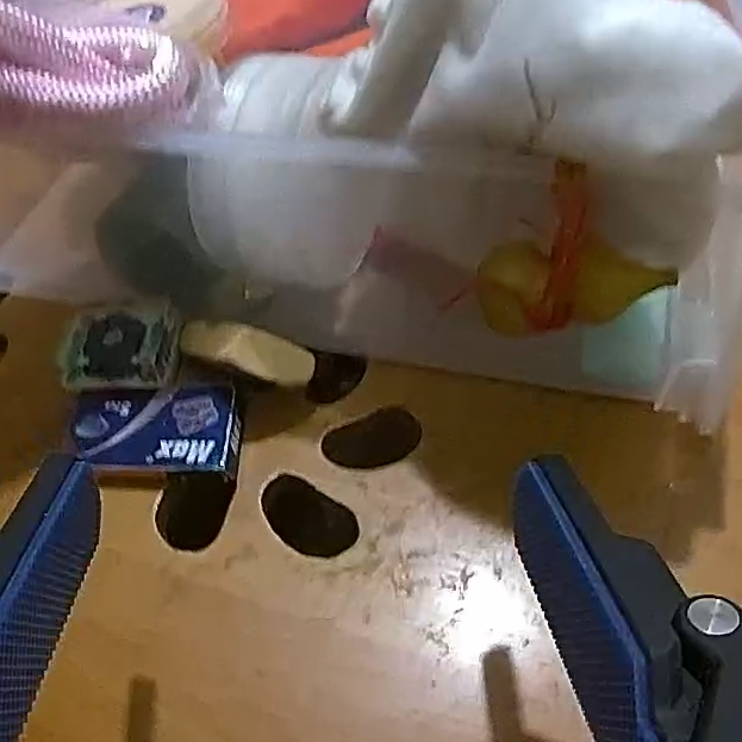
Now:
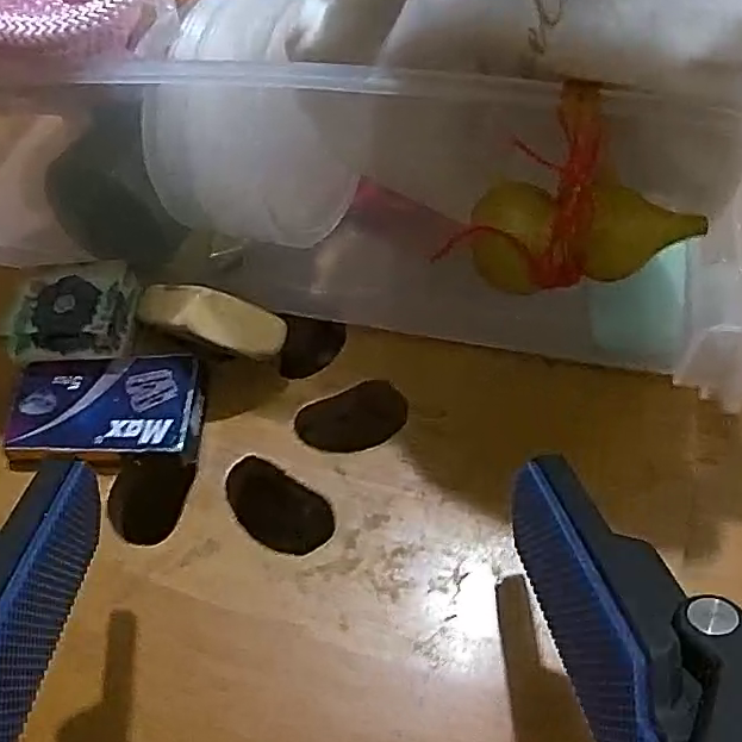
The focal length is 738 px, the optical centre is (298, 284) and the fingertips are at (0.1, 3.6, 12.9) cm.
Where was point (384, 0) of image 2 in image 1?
[406, 89]
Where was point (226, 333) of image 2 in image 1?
[263, 366]
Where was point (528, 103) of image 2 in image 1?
[526, 178]
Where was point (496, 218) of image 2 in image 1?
[497, 273]
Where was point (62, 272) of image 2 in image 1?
[110, 308]
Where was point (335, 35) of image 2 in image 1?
[363, 116]
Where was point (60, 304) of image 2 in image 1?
[109, 337]
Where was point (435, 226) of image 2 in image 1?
[444, 273]
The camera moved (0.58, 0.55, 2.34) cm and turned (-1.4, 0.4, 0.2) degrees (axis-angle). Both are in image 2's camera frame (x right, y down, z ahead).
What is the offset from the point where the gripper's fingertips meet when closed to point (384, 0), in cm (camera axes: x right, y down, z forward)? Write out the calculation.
In image 1: (406, 89)
Lens distortion: too large to triangulate
Depth ≈ 11.6 cm
Right of the camera ≈ 1.4 cm
Down from the camera ≈ -4.7 cm
From the fingertips = (right, down, depth) - fingertips = (1.4, -4.7, 11.6) - (0.1, 3.6, 12.9) = (1.3, -8.3, -1.3) cm
Would closing now pinch that exact spot? no
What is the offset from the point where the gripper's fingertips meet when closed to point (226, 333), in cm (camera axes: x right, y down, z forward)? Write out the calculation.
In image 1: (263, 366)
Lens distortion: small
Corrected for the turn = (263, 366) rotated by (1.4, -0.4, -0.2) degrees = (258, 348)
Parallax in x = 258 - 226 = 32 px
Pixels from centre = 258 - 298 = -40 px
Depth = (focal length × move right - pixels from centre × move ahead) / parallax = (738 × 0.58 - (-40) × 2.34) / 32 = (428.04 - (-93.6)) / 32 = 521.64 / 32 = 16.3 cm
Right of the camera = (x - centre x) × depth / focal length = (226 - 298) × 16.3 / 738 = -1.6 cm
Down from the camera = (y - centre y) × depth / focal length = (333 - 284) × 16.3 / 738 = 1.1 cm
From the fingertips = (right, down, depth) - fingertips = (-1.6, 1.1, 16.3) - (0.1, 3.6, 12.9) = (-1.7, -2.5, 3.4) cm
Would closing now pinch that exact spot? no
